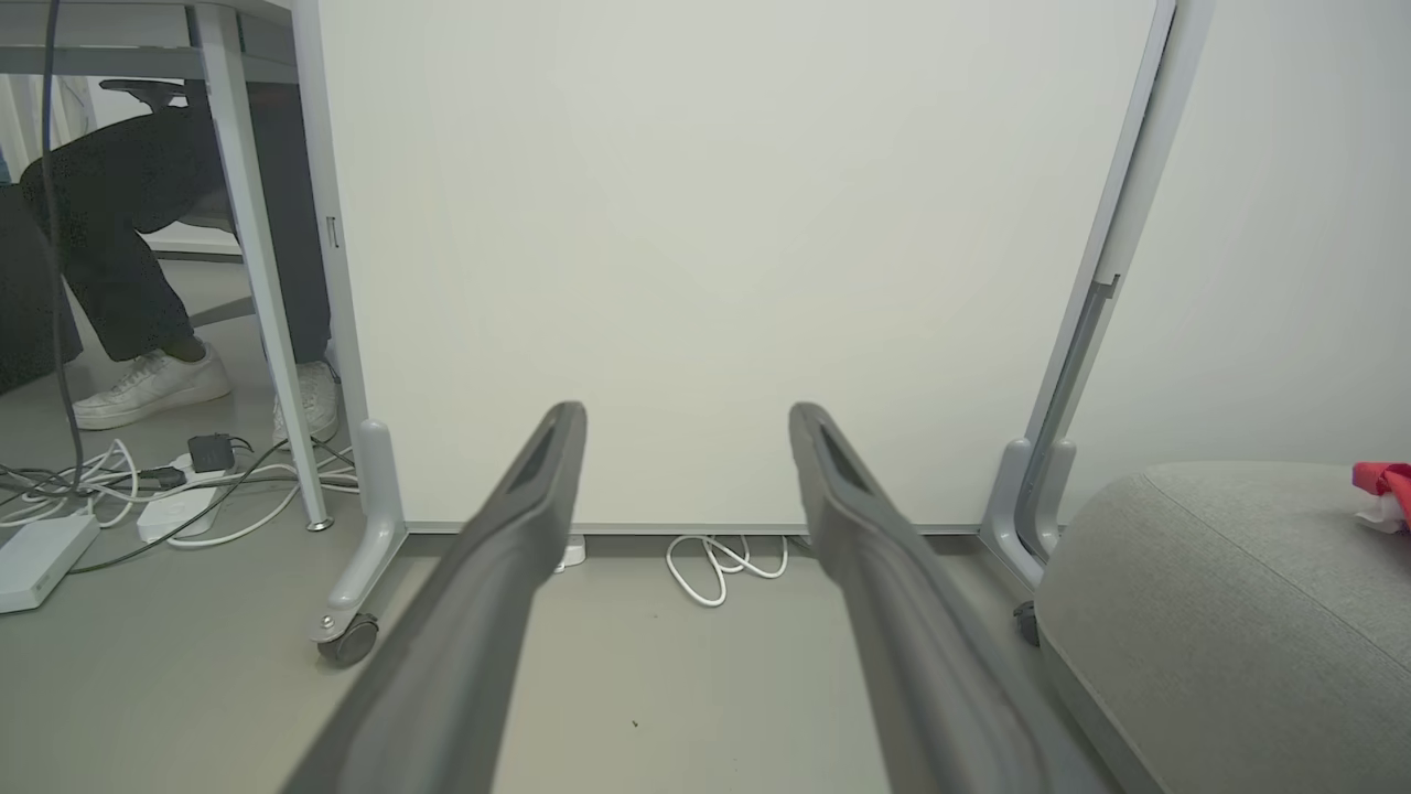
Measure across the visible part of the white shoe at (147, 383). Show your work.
Actual size ≈ 13.6 cm
Edge pixels: (139, 356), (156, 412)
Apparent size = √((156 - 139)² + (412 - 356)²) = 59 px
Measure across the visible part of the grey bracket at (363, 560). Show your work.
Actual size ≈ 23.7 cm
Edge pixels: (348, 625), (391, 443)
Apparent size = √((391 - 348)² + (625 - 443)²) = 187 px
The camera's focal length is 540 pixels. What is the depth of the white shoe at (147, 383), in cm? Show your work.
Depth = focal length × actual size / apparent size = 540 × 13.6 / 59 = 124.5 cm
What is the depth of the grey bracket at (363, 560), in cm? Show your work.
Depth = focal length × actual size / apparent size = 540 × 23.7 / 187 = 68.4 cm
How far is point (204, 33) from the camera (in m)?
0.646
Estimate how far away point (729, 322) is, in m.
0.724
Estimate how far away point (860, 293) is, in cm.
72.5
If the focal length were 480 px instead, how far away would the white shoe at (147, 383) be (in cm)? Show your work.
Depth = focal length × actual size / apparent size = 480 × 13.6 / 59 = 110.6 cm
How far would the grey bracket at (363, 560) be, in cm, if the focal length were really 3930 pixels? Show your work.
Depth = focal length × actual size / apparent size = 3930 × 23.7 / 187 = 498.1 cm
